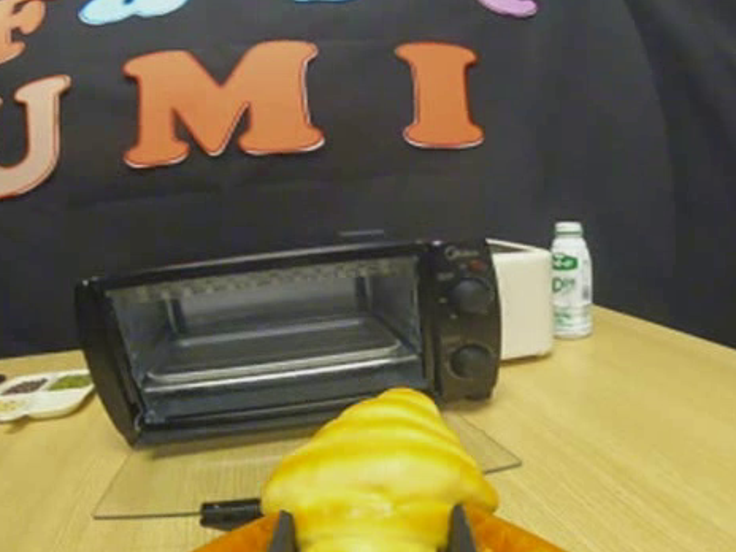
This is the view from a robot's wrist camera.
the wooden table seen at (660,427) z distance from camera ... 0.368 m
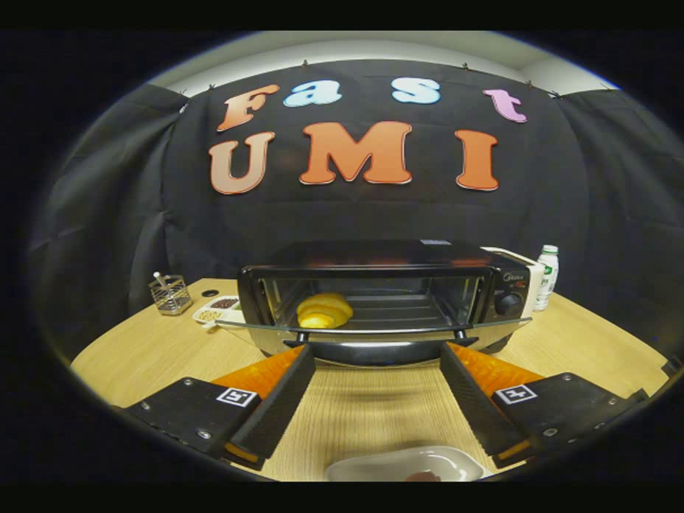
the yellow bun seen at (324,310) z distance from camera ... 0.306 m
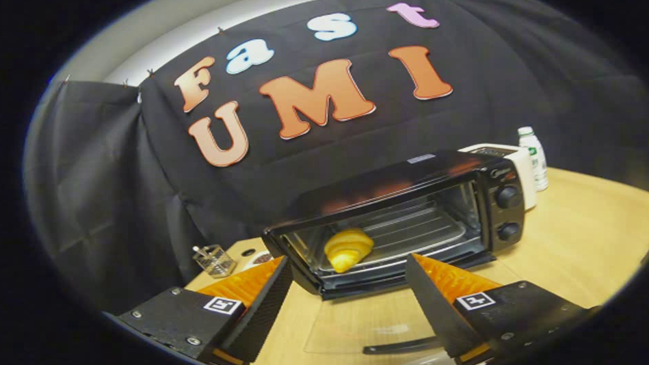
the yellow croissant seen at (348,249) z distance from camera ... 0.298 m
